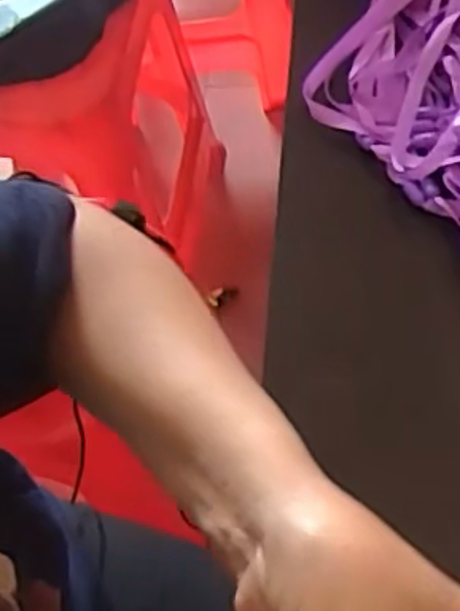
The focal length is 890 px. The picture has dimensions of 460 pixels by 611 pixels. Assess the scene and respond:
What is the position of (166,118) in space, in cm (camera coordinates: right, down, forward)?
(-10.9, -32.1, 151.7)

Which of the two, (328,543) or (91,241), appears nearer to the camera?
(328,543)

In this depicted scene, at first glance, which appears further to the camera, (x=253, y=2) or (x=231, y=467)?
(x=253, y=2)

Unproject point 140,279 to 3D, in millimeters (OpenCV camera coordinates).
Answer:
(-41, -12, 415)

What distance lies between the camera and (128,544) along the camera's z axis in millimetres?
588

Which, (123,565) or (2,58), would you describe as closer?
(123,565)

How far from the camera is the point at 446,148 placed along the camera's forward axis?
48.1 cm

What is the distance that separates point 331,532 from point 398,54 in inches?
13.92

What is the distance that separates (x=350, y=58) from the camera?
554 mm

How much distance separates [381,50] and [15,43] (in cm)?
57.1

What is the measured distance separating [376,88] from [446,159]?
8.1 cm

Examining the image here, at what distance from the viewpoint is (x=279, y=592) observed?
11.46 inches

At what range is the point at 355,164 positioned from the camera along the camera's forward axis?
533mm

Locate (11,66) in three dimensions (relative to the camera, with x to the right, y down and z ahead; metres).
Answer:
(-0.249, -0.274, 1.009)

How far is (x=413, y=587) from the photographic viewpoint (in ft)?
0.931

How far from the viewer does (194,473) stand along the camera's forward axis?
13.65 inches

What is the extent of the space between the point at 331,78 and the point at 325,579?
0.358 metres

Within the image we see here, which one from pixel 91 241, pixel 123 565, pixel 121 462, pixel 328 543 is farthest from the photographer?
pixel 121 462

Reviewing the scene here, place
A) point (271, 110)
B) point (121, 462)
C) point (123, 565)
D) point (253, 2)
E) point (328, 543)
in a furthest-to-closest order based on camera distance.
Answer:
point (271, 110) > point (253, 2) > point (121, 462) > point (123, 565) > point (328, 543)

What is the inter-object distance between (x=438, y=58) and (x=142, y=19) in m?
0.700

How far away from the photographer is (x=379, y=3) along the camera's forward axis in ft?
1.870

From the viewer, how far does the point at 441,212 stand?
1.649 ft

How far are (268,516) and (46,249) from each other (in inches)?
6.72
